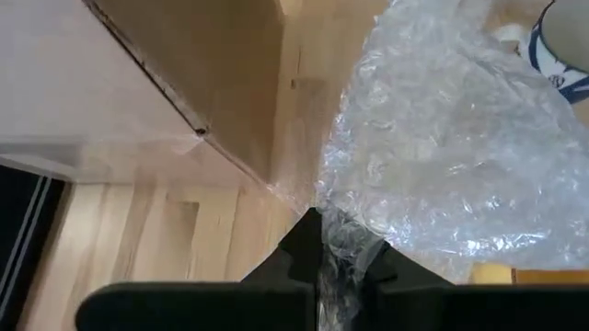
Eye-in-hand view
Do you think point <291, 251> or point <143, 176> is closer to the camera?
Answer:
Point <291, 251>
How far is it from point <48, 135> over to point <143, 176> in cm?
Answer:
Approx. 11.6 cm
Distance from point <495, 101> to point <109, 175> in cm?
Answer:
Approx. 40.2 cm
Which object, point <309, 108> or point <194, 13>, has more distance to the camera?
Answer:
Point <309, 108>
What depth does the camera see point <495, 101> at in cm?
Answer:
Approx. 25.2 cm
Which has more distance from the camera: point <48, 135> or point <109, 175>?
Answer:
Point <109, 175>
How far off is point <194, 13> from point <291, 251> in cm?
Answer:
Approx. 16.9 cm
